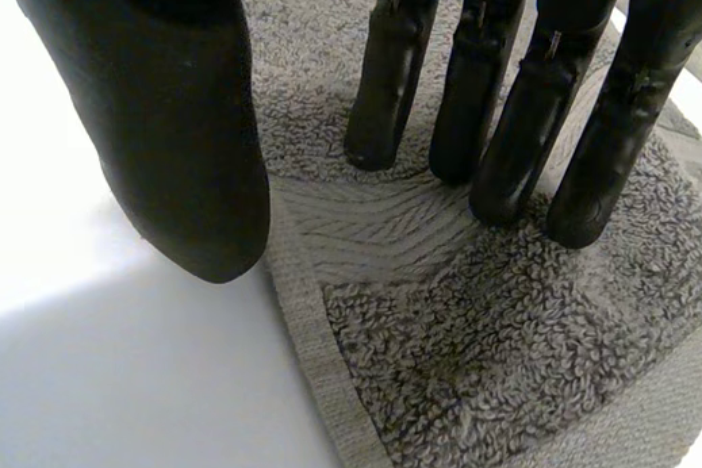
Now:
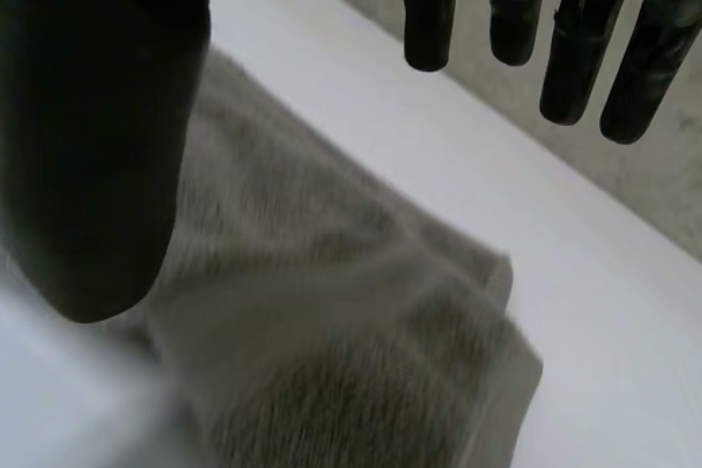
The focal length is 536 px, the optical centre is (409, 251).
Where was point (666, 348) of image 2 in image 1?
out of view
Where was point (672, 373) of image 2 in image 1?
out of view
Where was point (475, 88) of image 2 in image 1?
out of view
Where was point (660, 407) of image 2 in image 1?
out of view
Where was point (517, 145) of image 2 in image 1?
out of view
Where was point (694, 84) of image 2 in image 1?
out of view
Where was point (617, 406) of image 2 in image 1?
out of view
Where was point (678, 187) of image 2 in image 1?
out of view
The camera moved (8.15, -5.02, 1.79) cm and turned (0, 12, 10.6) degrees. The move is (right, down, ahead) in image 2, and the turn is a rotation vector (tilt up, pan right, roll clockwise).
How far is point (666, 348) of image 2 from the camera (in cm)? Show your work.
Same point in image 1: out of view, so can't triangulate
Depth ~ 43.0 cm
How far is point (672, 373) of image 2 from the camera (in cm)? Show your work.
Same point in image 1: out of view, so can't triangulate
Depth ~ 40.9 cm
